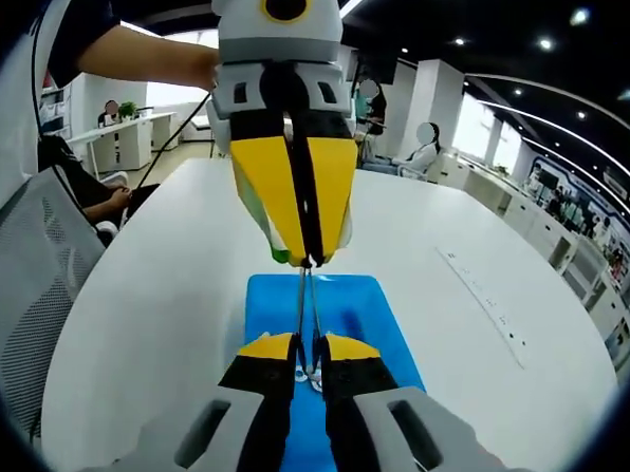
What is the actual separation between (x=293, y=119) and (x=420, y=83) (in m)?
4.54

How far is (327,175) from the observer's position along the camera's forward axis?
0.278ft

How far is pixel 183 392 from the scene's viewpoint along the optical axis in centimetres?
12.5

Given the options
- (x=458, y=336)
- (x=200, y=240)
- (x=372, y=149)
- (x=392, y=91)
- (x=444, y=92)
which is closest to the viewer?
(x=458, y=336)

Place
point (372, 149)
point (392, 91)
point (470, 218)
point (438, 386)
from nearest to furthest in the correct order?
point (438, 386) → point (470, 218) → point (372, 149) → point (392, 91)

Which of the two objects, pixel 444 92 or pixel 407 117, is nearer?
pixel 444 92

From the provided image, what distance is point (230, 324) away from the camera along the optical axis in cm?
19.7

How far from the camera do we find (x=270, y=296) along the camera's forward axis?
198 millimetres

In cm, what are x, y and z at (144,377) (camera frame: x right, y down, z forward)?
(-14.8, 12.4, 12.1)

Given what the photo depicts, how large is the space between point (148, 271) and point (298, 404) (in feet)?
0.76

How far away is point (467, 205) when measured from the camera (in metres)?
0.71

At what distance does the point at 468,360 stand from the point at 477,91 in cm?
557.4

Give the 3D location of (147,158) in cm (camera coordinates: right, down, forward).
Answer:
(-252.2, -116.5, 251.6)

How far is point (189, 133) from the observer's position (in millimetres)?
3504

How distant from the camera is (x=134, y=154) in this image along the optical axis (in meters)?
2.23

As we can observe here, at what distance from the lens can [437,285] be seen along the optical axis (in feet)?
0.98

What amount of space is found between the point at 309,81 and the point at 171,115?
13.652ft

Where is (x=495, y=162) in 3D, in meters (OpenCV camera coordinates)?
(4.633, -1.883, 4.090)

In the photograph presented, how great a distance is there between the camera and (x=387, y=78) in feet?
4.39

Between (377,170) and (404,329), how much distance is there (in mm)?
2039

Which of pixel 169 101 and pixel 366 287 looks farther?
pixel 169 101

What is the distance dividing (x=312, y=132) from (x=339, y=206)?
0.04 meters
